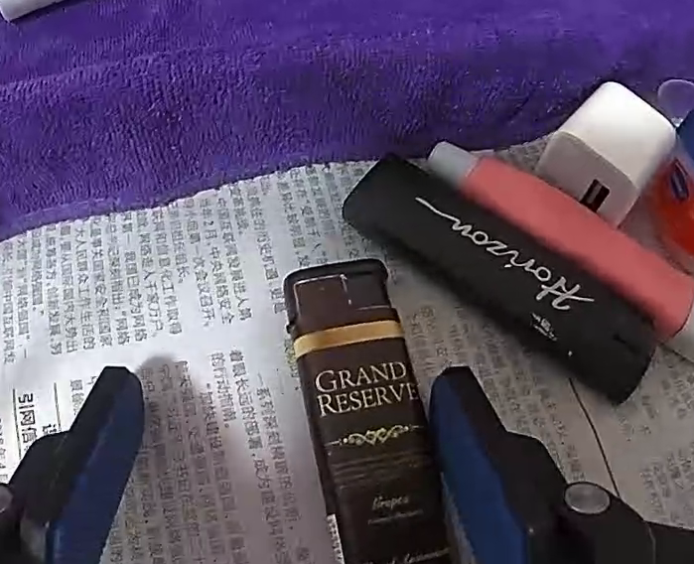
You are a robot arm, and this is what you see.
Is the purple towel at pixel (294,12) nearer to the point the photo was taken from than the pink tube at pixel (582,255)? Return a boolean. false
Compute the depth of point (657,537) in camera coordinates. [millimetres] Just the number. 76
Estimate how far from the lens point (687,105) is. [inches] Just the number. 6.7
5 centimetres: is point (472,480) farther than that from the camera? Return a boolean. true
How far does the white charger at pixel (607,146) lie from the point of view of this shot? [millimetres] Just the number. 133
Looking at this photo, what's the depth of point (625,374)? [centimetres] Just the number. 12.3
